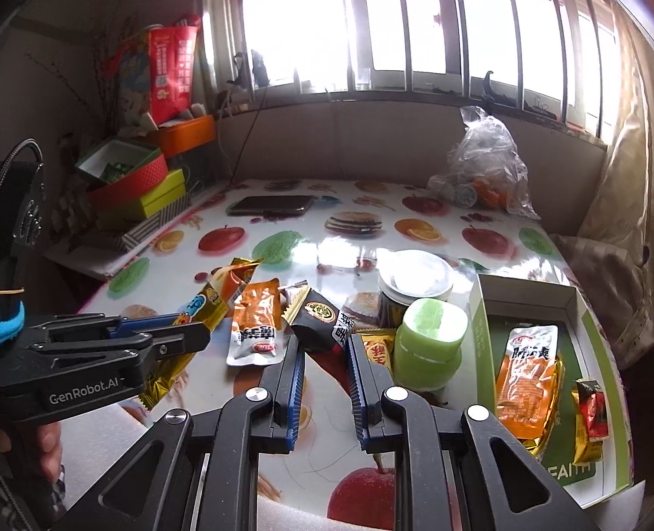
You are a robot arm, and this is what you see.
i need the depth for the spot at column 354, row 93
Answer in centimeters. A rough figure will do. 55 cm.
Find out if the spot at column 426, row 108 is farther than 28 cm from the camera Yes.
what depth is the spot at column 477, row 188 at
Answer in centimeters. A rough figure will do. 45 cm.
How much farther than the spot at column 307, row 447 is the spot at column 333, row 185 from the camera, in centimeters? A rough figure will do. 43 cm.
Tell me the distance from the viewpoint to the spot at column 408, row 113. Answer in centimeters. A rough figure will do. 53 cm.
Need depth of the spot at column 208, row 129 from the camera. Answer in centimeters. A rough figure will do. 62 cm.
